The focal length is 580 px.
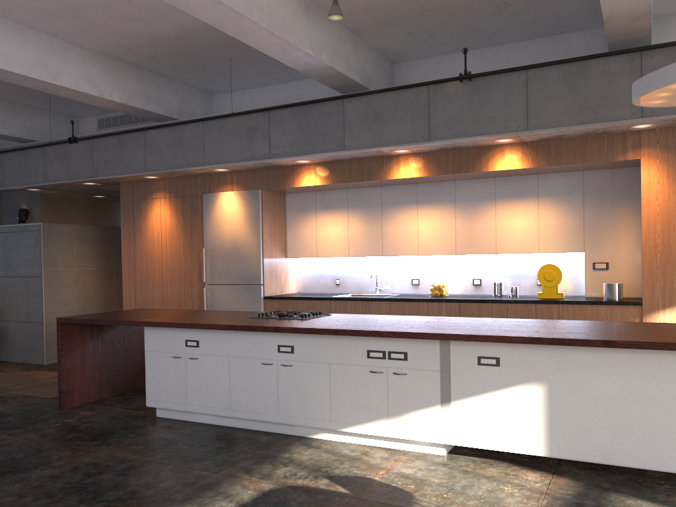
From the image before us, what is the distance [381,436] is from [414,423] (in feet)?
1.02

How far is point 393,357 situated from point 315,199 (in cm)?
382

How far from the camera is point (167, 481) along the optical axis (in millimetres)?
4050

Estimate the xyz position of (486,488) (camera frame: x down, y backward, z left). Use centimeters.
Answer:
(145, -382, -81)

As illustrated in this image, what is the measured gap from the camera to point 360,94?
6.33 metres

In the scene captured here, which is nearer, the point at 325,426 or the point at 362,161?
the point at 325,426

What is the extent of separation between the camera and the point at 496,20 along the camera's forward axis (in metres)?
6.07

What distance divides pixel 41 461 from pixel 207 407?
1.38 meters

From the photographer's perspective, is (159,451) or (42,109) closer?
(159,451)

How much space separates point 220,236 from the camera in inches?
309

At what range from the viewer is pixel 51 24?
5.96 m

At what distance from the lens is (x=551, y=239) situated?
659 cm

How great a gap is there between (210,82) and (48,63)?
7.20 feet

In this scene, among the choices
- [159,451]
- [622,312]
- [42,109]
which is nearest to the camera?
[159,451]

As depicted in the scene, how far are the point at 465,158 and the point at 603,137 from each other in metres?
1.41

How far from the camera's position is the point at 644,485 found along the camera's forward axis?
3.82m

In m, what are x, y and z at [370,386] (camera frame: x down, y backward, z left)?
(0.96, -4.67, -0.06)

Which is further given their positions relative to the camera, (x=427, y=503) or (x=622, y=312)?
(x=622, y=312)

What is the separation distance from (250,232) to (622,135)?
4529mm

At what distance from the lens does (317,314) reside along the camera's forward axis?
582 centimetres

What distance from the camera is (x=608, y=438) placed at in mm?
3911

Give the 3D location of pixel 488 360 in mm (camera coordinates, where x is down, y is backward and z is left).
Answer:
(686, -4247, -916)

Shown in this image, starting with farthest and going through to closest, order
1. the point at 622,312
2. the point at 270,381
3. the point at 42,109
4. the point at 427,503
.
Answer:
1. the point at 42,109
2. the point at 622,312
3. the point at 270,381
4. the point at 427,503
